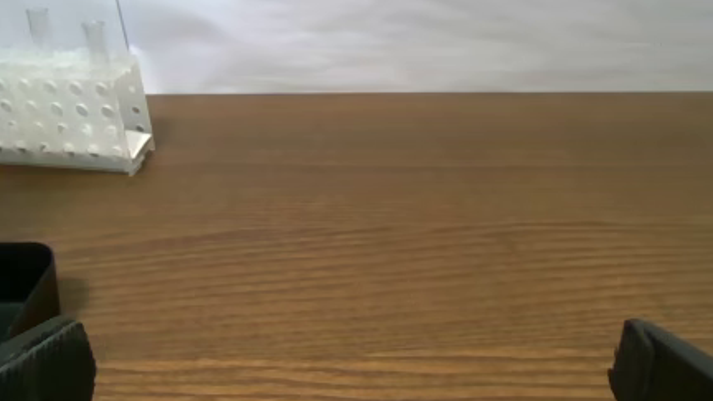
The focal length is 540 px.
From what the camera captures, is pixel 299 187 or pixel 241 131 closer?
pixel 299 187

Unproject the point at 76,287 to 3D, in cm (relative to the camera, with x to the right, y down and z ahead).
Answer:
(-18.4, 5.7, 35.3)

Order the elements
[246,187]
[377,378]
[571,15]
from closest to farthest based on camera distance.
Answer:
[377,378] → [246,187] → [571,15]

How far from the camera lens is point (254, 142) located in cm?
52.4

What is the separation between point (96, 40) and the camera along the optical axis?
52.7 centimetres

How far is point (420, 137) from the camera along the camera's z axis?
54.2 centimetres

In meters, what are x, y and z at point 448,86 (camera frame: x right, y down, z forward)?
(0.108, -0.134, 0.634)

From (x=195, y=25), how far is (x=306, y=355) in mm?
406

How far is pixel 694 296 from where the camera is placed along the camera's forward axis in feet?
1.187

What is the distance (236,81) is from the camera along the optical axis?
61.1cm

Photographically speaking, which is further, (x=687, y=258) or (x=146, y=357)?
(x=687, y=258)

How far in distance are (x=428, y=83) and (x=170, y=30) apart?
293 mm

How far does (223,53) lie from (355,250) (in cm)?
31.6

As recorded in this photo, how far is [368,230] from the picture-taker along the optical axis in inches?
16.28

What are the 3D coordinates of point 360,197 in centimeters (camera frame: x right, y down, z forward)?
(0.3, -0.3, 45.2)

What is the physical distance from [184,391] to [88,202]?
217mm

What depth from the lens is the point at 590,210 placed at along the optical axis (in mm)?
444

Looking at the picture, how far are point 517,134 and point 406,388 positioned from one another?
1.112ft

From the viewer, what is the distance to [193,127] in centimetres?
54.7

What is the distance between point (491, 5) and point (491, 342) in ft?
1.307

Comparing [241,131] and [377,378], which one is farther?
[241,131]

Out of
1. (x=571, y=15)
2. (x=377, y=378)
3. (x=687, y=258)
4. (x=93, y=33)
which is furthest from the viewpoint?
(x=571, y=15)

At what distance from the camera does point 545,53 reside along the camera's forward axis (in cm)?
61.9
